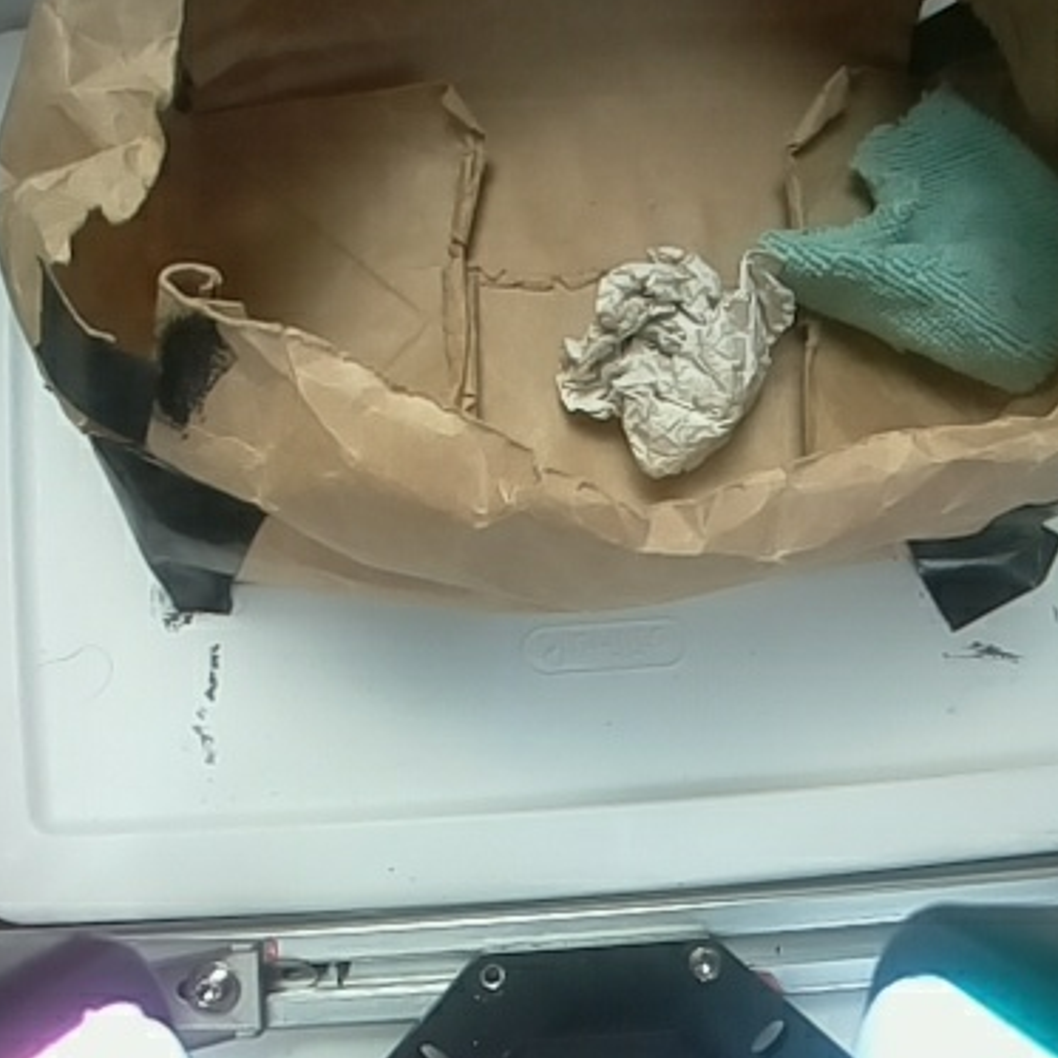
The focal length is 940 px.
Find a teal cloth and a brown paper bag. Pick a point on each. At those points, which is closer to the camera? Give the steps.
Teal cloth: at (965, 268), depth ≈ 25.6 cm
Brown paper bag: at (316, 211), depth ≈ 29.3 cm
Depths: 25.6 < 29.3
Closer to the camera: teal cloth
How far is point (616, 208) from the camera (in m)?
0.292
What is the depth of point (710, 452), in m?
0.278
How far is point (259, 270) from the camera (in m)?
0.292
